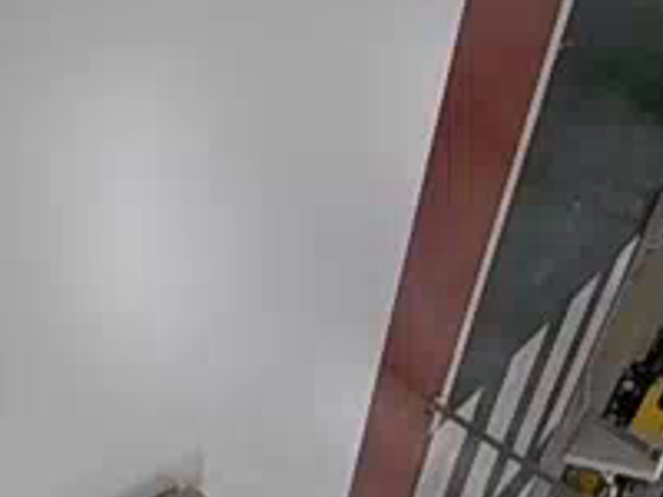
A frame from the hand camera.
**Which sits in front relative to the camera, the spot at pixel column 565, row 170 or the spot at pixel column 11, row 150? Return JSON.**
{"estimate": "spot at pixel column 11, row 150"}

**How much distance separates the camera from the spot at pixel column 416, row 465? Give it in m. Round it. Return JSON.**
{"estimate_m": 3.9}

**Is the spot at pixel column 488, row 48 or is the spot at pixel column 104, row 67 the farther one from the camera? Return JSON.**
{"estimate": "spot at pixel column 488, row 48"}

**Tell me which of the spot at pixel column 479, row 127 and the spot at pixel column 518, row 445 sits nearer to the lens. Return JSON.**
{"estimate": "spot at pixel column 479, row 127"}

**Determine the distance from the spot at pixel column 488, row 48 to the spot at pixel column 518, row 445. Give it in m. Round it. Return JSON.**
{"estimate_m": 4.2}

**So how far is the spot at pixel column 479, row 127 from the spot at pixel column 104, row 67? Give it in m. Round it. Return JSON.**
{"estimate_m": 2.5}

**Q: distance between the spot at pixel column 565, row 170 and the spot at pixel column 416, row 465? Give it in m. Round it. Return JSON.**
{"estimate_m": 1.7}

